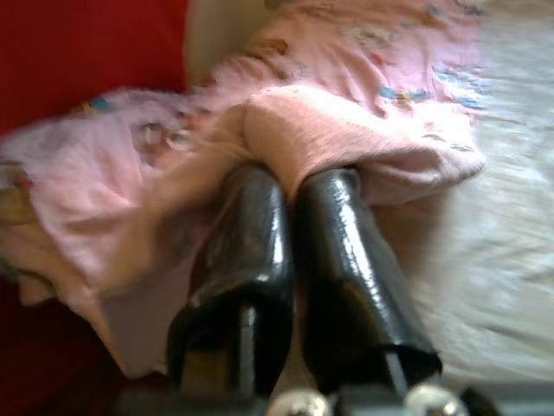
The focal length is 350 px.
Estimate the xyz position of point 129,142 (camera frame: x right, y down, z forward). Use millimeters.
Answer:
(-284, -123, 677)

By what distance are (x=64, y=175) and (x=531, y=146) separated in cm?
85.5

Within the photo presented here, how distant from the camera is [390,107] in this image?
27.99 inches

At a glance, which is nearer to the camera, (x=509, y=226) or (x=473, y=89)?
(x=509, y=226)

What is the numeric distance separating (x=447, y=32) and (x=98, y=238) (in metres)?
1.176

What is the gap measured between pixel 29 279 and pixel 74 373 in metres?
0.493

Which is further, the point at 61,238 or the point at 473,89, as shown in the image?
the point at 473,89

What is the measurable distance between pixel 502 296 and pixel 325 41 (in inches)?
35.83

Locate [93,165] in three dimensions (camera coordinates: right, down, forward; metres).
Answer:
(-0.288, -0.064, 0.550)

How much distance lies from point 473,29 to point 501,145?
63.2 cm

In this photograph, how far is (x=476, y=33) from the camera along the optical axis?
1085mm

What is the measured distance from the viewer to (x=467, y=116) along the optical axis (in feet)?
2.443

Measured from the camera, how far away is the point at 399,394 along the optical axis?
6.2 centimetres

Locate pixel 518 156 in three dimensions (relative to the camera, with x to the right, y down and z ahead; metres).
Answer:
(0.477, -0.094, 0.657)

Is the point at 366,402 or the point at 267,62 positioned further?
the point at 267,62

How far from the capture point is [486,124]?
28.95 inches

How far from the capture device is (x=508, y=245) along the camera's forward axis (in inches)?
19.92

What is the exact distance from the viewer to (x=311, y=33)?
1147 millimetres

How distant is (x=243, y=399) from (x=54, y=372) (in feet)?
3.316

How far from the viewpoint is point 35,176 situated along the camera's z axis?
0.522m

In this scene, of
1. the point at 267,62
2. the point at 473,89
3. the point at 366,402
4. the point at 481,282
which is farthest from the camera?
the point at 267,62

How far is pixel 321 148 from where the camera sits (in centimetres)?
7.6

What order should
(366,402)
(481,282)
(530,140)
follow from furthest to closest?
(530,140)
(481,282)
(366,402)
